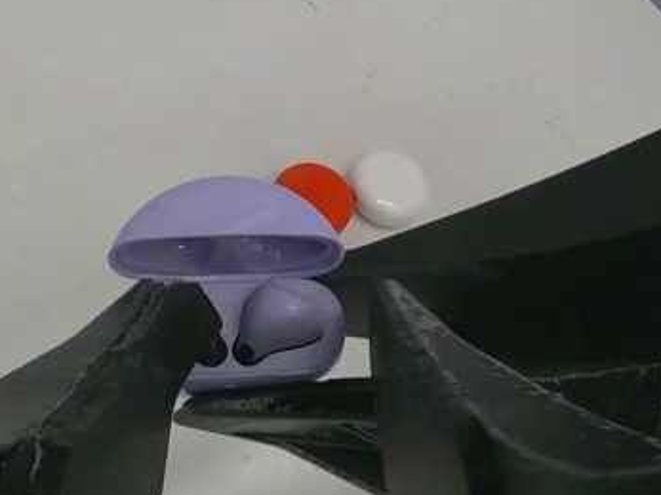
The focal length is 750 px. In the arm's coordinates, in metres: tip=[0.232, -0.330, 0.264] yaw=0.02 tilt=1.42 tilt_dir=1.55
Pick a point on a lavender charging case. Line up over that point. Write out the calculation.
Lavender charging case: pixel (246, 238)
Spot straight below the gripper: (268, 302)
Error right in the image ≈ -0.007 m
Error up in the image ≈ 0.009 m
Image right, in the arm's axes = (cos(yaw), sin(yaw)) = (cos(0.02), sin(0.02)) = (1.000, 0.020)
Image up, in the arm's axes = (-sin(yaw), cos(yaw)) = (-0.020, 1.000)
Move = error right × image right + error up × image up = -0.007 × (1.000, 0.020) + 0.009 × (-0.020, 1.000) = (-0.007, 0.009) m
Goal = tip + move = (0.232, -0.330) + (-0.007, 0.009) = (0.225, -0.321) m
Length of the move = √((-0.007)² + 0.009²) = 0.011 m
Lined up already (within 0.02 m)? 0.011 < 0.02, so yes
